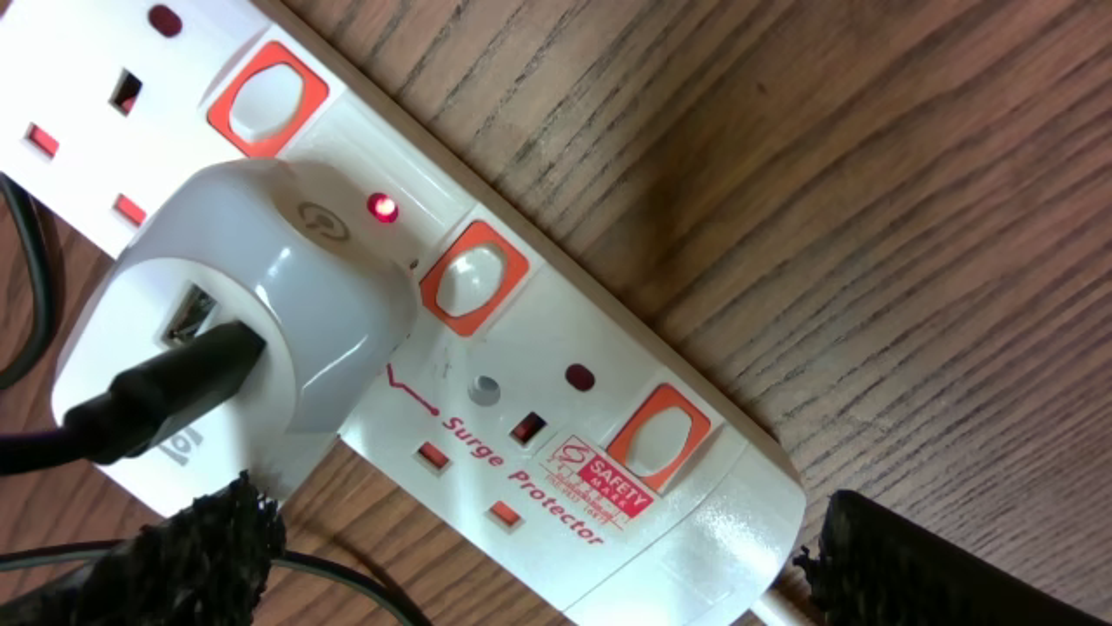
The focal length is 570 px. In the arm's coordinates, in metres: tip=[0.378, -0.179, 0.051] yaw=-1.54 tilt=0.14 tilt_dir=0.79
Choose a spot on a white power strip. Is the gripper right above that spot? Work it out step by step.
White power strip: pixel (539, 418)
Going straight down, the gripper lands at: (564, 425)
Error right in the image ≈ -0.006 m
Error up in the image ≈ 0.002 m
Image right, in the arm's axes = (cos(yaw), sin(yaw)) = (cos(-1.54), sin(-1.54)) = (0.031, -1.000)
Image up, in the arm's axes = (-sin(yaw), cos(yaw)) = (1.000, 0.031)
Move = error right · image right + error up · image up = -0.006 · (0.031, -1.000) + 0.002 · (1.000, 0.031) = (0.002, 0.006) m
Goal = tip + move = (0.378, -0.179) + (0.002, 0.006) = (0.380, -0.173) m
Length of the move = √(0.002² + 0.006²) = 0.006 m
Lined up (within 0.02 m)? 0.006 < 0.02, so yes
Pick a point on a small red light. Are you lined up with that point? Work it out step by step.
Small red light: pixel (379, 202)
Going straight down, the gripper lands at: (564, 425)
Error right in the image ≈ -0.039 m
Error up in the image ≈ 0.048 m
Image right, in the arm's axes = (cos(yaw), sin(yaw)) = (cos(-1.54), sin(-1.54)) = (0.031, -1.000)
Image up, in the arm's axes = (-sin(yaw), cos(yaw)) = (1.000, 0.031)
Move = error right · image right + error up · image up = -0.039 · (0.031, -1.000) + 0.048 · (1.000, 0.031) = (0.047, 0.040) m
Goal = tip + move = (0.378, -0.179) + (0.047, 0.040) = (0.425, -0.139) m
Length of the move = √(0.047² + 0.040²) = 0.062 m
Lined up (within 0.02 m)? 0.062 ≥ 0.02, so no
